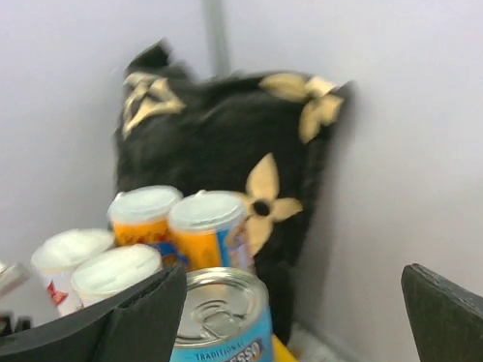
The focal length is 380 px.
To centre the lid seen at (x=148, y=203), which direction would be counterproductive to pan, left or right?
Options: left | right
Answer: right
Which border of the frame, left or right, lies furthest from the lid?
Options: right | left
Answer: right
